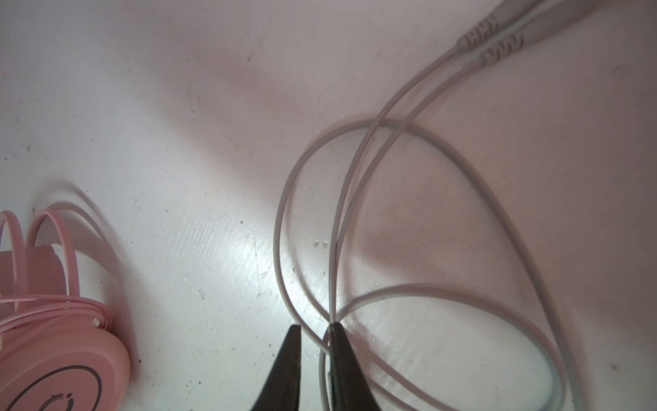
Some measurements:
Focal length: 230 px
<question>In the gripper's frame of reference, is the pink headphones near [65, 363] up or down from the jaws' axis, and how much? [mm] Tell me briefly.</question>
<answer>Move 89 mm down.</answer>
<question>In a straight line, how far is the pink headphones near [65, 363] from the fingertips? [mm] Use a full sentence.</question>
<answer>The distance separating the pink headphones near [65, 363] from the fingertips is 211 mm.</answer>
